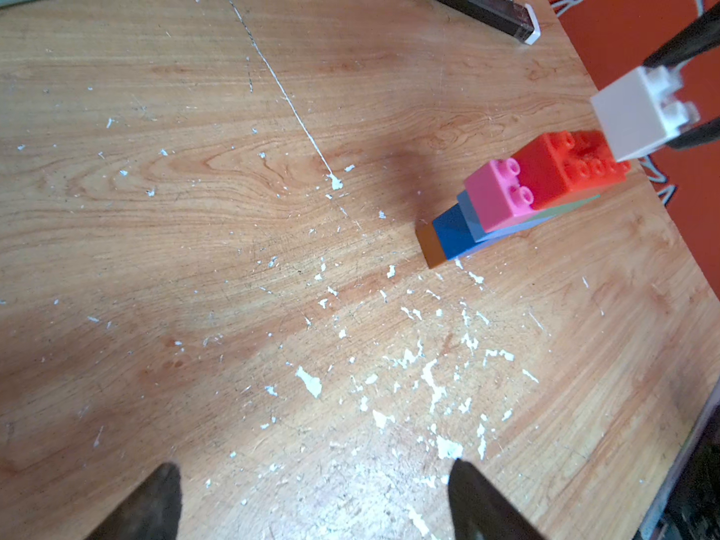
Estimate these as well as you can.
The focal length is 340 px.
* **the pink block located at (502, 202) len:** 35mm.
